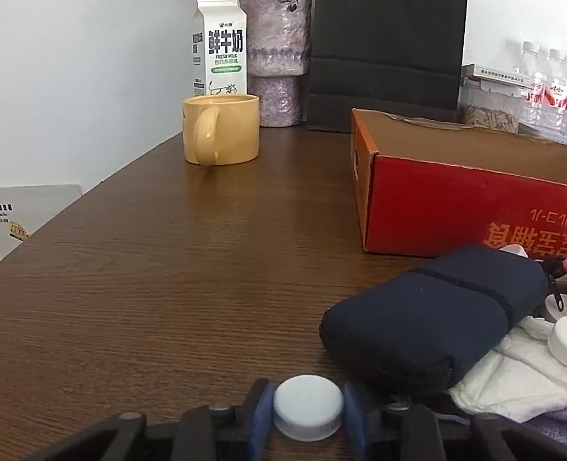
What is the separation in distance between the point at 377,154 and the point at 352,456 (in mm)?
180

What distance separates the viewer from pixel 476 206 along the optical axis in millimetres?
253

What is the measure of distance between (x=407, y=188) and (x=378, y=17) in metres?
0.478

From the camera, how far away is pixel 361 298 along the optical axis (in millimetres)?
191

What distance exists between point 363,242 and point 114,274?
0.561ft

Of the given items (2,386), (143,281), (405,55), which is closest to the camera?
(2,386)

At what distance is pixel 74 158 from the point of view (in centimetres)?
88.8

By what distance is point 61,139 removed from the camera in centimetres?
87.2

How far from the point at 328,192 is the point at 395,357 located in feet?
0.857

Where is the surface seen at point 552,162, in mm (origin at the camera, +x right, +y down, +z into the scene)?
(337, -98, 437)

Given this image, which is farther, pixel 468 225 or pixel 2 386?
pixel 468 225

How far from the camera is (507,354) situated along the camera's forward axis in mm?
165

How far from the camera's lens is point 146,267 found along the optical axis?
26.5cm

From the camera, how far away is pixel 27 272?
0.849 feet

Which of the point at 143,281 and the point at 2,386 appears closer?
the point at 2,386

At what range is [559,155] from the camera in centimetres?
43.1

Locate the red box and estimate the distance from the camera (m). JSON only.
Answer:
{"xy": [450, 207], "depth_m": 0.256}

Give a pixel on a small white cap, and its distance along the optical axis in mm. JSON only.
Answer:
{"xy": [307, 407], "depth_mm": 149}

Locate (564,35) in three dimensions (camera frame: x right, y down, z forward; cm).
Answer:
(54.7, -42.0, 61.7)
